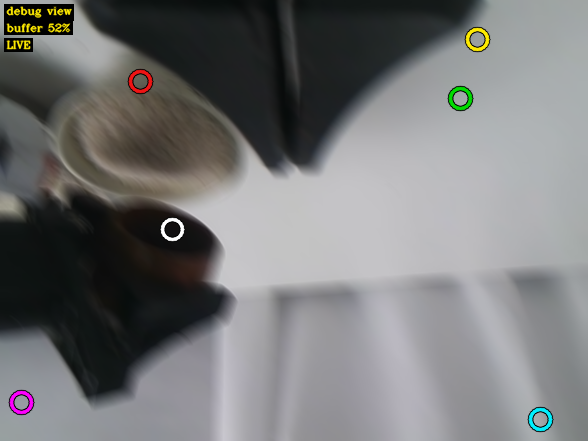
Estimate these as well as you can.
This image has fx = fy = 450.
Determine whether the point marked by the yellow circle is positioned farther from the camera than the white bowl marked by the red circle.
Yes.

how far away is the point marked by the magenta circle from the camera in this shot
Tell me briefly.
Looks like 64.5 cm.

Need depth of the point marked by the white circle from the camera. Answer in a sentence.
Its depth is about 27.9 cm.

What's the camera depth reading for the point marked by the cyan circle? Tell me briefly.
About 58.3 cm from the camera.

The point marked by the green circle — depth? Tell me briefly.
Roughly 37.7 cm from the viewpoint.

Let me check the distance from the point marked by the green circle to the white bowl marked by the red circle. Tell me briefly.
Around 25.3 cm, point to point.

